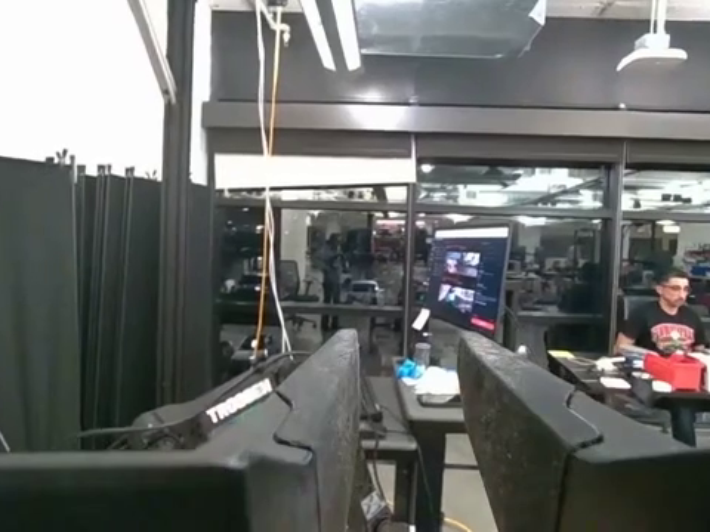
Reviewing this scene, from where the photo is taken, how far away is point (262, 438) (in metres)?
0.06

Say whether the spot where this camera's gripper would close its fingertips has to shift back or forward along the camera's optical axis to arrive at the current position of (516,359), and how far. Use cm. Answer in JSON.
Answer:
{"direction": "back", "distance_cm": 2.1}

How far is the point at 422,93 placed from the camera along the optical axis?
3.65 m

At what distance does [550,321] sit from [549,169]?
1201 millimetres

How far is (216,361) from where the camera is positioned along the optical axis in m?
3.74

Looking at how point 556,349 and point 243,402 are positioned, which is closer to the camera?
point 243,402

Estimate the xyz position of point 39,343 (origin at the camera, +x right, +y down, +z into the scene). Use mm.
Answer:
(-1558, 384, 2394)

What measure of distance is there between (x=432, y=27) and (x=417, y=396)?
2.50 metres

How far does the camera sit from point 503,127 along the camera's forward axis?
360.9 centimetres

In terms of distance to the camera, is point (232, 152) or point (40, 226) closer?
point (40, 226)

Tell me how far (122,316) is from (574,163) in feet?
11.16

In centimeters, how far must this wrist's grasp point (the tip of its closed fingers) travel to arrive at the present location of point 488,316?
129.6

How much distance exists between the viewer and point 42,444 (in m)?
2.43

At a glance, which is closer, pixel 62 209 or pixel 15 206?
pixel 15 206

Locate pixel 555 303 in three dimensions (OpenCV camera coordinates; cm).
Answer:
(158.3, 29.7, 371.9)

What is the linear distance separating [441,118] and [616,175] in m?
1.42

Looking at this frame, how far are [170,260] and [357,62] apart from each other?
215.3 cm

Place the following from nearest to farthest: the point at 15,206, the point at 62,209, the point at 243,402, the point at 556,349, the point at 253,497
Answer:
the point at 253,497 < the point at 243,402 < the point at 15,206 < the point at 62,209 < the point at 556,349

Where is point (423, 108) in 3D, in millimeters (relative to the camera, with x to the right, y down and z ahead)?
(533, -1210, 3663)

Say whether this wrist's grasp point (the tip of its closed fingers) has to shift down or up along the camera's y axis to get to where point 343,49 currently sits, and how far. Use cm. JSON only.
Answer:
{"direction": "up", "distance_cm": 112.3}

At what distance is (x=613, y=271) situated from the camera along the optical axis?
3606 mm

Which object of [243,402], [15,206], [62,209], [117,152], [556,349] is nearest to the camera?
[243,402]

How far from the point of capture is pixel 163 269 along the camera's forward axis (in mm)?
791

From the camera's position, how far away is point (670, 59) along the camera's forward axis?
2.16 m

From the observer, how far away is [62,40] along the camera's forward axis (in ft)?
8.26

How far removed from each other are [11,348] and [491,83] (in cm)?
345.1

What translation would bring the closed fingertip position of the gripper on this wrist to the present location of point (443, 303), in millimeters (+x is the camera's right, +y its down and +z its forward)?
(292, 112, 1542)
